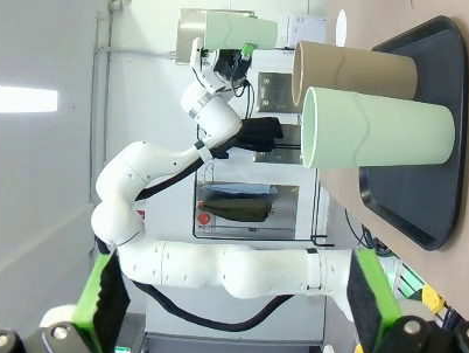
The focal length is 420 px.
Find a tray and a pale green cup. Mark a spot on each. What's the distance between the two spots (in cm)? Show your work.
Tray: pixel (415, 198), depth ≈ 49.9 cm
Pale green cup: pixel (350, 130), depth ≈ 40.1 cm
Difference in the image plane ≈ 14.3 cm
Depth difference = 49.9 - 40.1 = 9.8 cm
Total distance = sqrt(difference in the image plane^2 + depth difference^2) = sqrt(14.3^2 + 9.8^2) = 17.3 cm
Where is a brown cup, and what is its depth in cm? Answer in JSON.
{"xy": [322, 66], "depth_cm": 50.1}
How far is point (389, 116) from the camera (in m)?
0.408
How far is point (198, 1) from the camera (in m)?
4.473
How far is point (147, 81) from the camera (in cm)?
446.0
